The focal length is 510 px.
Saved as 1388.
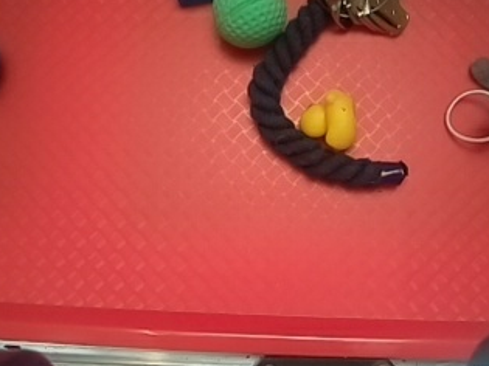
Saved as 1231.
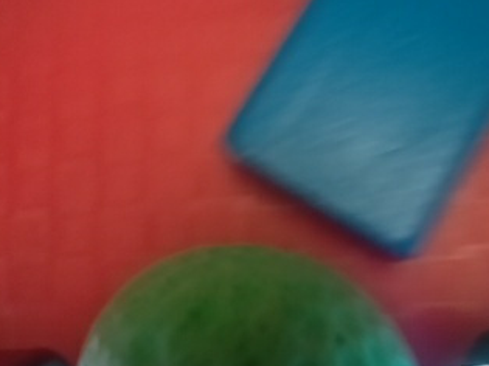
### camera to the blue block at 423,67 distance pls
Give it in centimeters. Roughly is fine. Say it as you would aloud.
eight centimetres

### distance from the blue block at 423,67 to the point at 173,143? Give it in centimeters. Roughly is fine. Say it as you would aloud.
four centimetres

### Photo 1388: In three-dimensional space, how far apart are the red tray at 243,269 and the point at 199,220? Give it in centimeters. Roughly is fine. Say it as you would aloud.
four centimetres

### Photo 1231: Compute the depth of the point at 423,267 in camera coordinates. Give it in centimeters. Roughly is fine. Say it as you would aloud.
eight centimetres

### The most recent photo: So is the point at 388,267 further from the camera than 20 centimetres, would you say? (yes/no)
no

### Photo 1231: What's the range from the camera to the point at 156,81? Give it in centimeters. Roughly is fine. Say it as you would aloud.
ten centimetres

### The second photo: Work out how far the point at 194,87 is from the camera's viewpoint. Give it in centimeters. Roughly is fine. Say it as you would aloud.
nine centimetres

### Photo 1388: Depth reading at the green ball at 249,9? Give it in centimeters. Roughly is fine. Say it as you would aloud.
twenty-eight centimetres

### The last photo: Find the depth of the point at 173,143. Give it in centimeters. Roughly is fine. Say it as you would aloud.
nine centimetres

